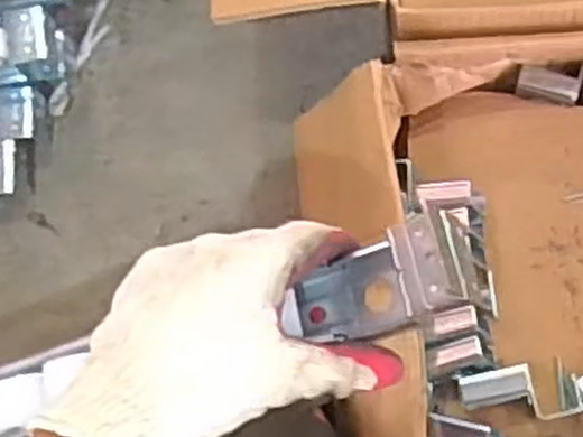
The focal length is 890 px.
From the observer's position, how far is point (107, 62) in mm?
816

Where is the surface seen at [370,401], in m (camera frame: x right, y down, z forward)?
(0.056, 0.126, 0.624)

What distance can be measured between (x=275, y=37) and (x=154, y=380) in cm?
47.3

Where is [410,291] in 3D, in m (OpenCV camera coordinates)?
(0.056, 0.034, 0.416)

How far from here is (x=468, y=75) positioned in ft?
2.25

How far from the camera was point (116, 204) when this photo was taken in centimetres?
77.4

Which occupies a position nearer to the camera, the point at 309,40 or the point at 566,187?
the point at 566,187

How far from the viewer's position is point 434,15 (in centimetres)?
66.5

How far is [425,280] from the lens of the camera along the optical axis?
413 millimetres

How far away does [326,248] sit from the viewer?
446mm

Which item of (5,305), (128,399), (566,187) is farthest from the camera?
(5,305)

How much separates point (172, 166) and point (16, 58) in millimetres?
147

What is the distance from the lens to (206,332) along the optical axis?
1.345 ft

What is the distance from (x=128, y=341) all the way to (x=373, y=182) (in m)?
0.28

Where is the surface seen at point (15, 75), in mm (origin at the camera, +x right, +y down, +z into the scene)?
(-221, -118, 765)

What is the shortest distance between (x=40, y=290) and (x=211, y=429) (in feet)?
1.22

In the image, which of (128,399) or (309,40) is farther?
(309,40)

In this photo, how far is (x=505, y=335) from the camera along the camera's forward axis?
647mm

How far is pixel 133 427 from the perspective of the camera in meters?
0.39

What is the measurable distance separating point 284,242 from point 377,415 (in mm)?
229

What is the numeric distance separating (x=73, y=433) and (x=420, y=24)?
406mm

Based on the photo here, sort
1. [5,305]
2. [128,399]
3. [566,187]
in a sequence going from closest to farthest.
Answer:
[128,399] → [566,187] → [5,305]

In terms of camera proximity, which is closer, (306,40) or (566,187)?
(566,187)
